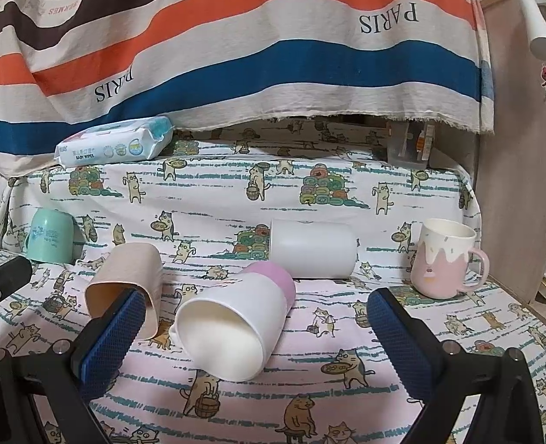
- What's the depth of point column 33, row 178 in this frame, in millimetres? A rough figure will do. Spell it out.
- three hundred fifty-six millimetres
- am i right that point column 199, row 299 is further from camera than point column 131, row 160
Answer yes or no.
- no
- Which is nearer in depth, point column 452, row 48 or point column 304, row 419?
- point column 304, row 419
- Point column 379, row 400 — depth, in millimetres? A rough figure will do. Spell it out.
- one hundred sixty-seven millimetres
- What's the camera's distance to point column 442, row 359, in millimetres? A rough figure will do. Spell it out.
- sixty-one millimetres
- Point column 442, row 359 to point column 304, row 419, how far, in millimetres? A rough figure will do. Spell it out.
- one hundred forty-three millimetres
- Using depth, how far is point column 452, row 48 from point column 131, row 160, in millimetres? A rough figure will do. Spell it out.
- five hundred forty millimetres
